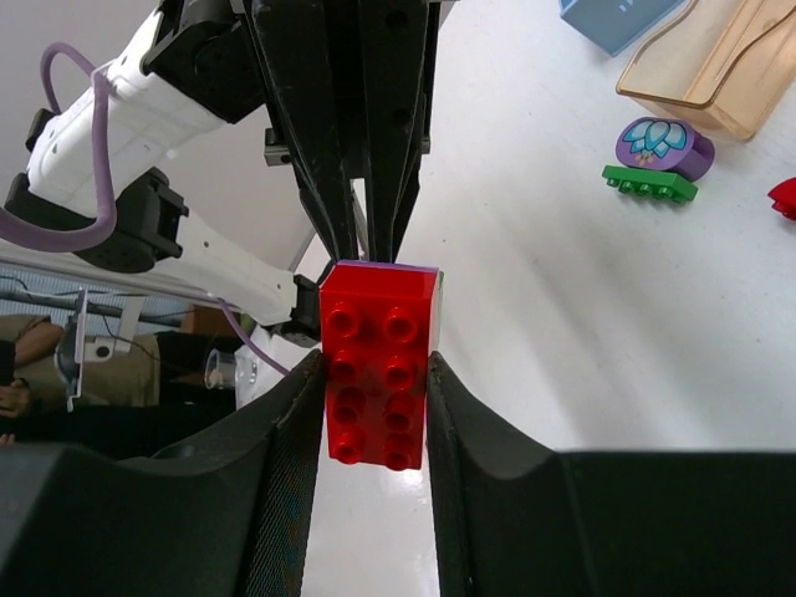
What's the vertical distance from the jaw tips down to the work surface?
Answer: 27.9cm
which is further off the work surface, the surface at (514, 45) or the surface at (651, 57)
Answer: The surface at (651, 57)
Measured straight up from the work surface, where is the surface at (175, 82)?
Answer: 34.1cm
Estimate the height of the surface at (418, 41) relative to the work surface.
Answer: 28.4cm
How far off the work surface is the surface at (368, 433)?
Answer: 27.6cm
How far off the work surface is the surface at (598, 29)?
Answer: 3.8cm
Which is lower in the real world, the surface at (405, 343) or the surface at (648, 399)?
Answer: The surface at (648, 399)
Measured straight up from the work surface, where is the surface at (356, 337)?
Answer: 29.1cm
